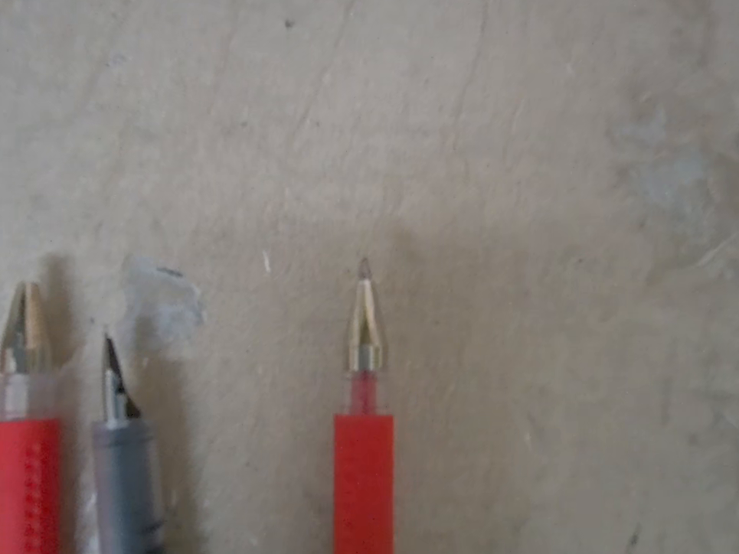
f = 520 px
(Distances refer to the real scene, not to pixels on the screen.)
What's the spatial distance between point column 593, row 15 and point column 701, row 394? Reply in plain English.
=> 3.1 inches or so.
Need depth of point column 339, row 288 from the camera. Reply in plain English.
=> Close to 4.1 inches.
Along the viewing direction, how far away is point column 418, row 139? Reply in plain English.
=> About 4.3 inches from the camera.
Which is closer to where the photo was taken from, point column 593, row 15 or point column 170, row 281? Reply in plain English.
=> Closer: point column 170, row 281
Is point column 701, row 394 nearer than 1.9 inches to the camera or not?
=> no
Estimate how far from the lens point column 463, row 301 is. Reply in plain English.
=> Roughly 4.2 inches.
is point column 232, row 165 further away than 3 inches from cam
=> yes
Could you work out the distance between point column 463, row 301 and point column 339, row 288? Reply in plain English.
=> Approximately 1.0 inches.
